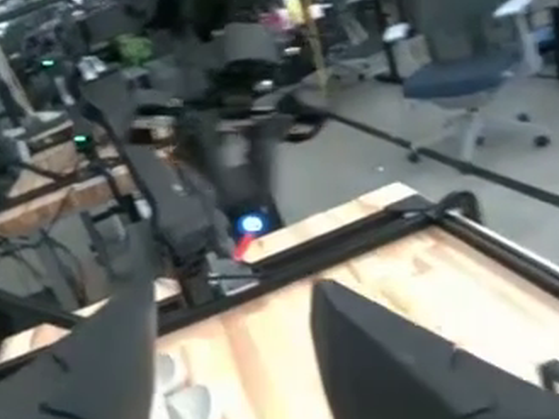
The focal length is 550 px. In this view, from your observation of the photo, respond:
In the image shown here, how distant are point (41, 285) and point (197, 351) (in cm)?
121.5

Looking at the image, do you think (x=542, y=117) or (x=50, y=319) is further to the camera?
(x=542, y=117)

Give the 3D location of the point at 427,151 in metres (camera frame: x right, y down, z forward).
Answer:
(0.833, -0.334, 3.355)

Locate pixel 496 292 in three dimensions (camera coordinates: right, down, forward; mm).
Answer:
(250, 97, 694)

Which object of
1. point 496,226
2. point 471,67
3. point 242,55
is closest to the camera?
point 242,55

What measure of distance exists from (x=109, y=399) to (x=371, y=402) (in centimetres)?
3.9

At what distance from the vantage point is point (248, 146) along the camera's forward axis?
1.613ft

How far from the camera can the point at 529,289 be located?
0.685 m

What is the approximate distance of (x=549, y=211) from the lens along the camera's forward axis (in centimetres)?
246.4

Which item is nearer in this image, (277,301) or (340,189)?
(277,301)

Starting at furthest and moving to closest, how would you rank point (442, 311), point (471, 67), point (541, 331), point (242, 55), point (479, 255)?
point (471, 67), point (479, 255), point (442, 311), point (541, 331), point (242, 55)

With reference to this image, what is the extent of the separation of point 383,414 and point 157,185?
2.298ft

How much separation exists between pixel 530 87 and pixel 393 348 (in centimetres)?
413.9

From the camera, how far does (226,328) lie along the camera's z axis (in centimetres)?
77.6

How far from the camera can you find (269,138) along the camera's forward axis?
498 millimetres

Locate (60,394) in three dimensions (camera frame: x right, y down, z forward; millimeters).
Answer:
(-25, 21, 59)

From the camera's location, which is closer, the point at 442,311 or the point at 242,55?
the point at 242,55

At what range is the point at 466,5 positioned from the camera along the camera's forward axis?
308.0cm

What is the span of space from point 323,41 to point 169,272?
443.2 cm

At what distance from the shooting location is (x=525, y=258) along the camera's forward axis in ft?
2.365

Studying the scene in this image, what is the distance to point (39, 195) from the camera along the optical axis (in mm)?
1762

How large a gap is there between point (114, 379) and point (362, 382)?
0.038 meters

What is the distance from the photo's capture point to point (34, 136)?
2.089m
